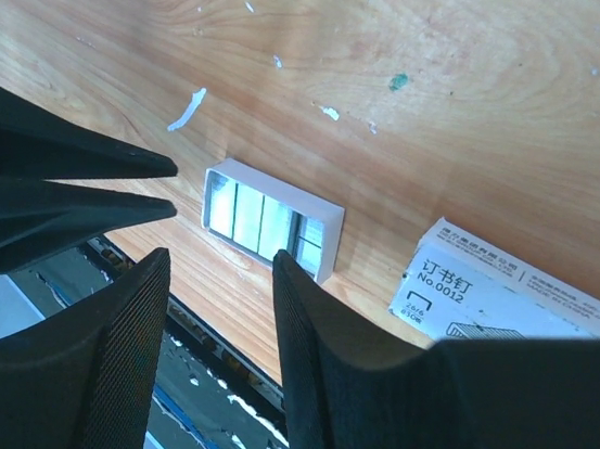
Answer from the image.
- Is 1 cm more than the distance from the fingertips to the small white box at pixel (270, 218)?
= No
